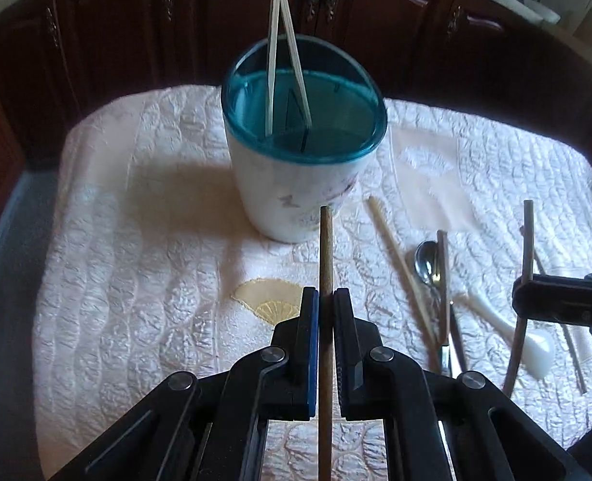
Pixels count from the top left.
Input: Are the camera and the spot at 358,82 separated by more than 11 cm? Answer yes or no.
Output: Yes
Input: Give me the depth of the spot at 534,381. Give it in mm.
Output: About 200 mm from the camera.
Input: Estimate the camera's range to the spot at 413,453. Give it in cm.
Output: That's 4.6 cm.
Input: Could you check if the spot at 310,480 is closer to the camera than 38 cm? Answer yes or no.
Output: Yes
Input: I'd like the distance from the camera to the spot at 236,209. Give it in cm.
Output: Approximately 27.8 cm.
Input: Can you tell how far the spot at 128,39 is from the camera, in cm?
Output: It's about 62.0 cm away.
